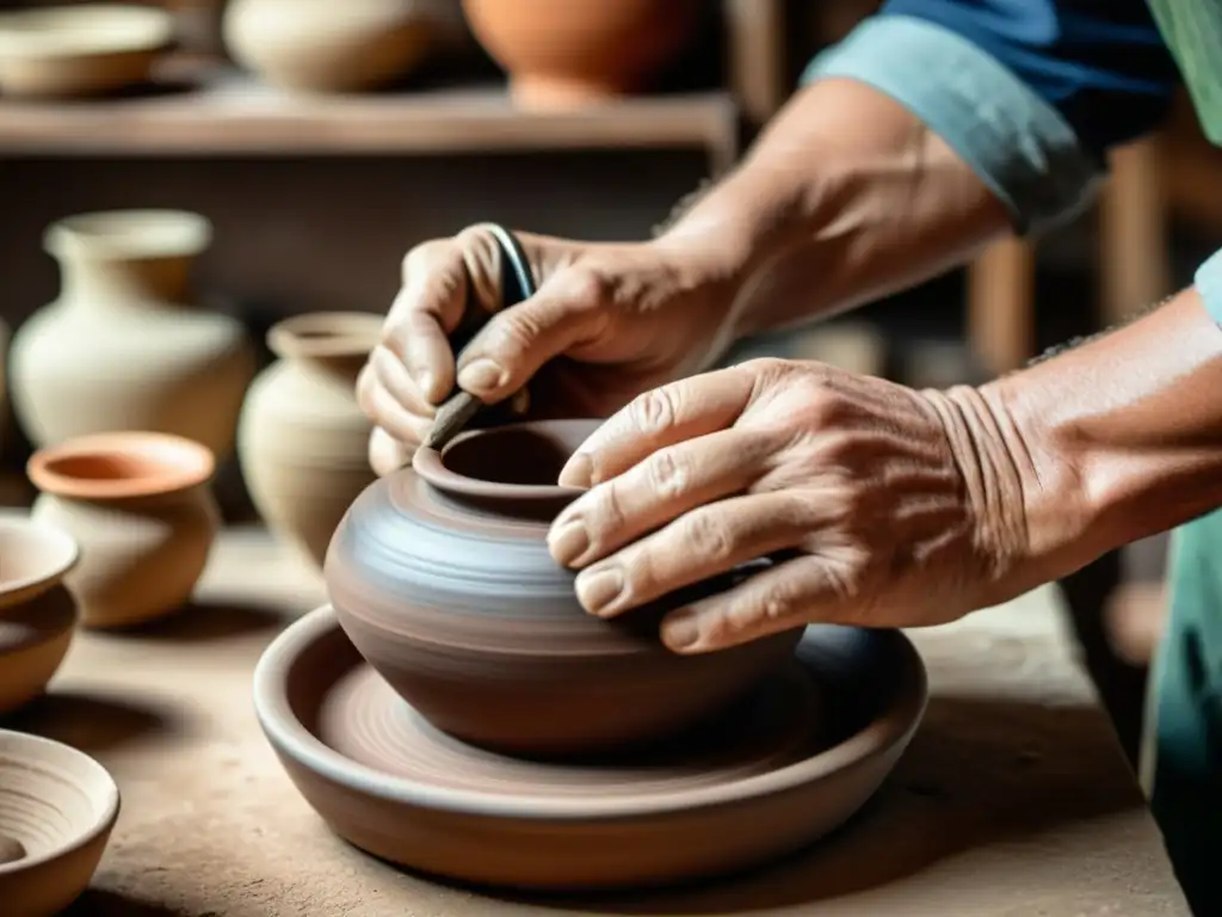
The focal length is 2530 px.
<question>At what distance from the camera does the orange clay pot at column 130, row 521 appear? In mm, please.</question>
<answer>Its depth is about 1087 millimeters.</answer>
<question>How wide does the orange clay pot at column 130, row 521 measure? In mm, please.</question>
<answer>Roughly 82 millimeters.</answer>
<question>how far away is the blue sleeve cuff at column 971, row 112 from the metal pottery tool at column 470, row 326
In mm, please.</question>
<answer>About 271 millimeters, straight-line.</answer>
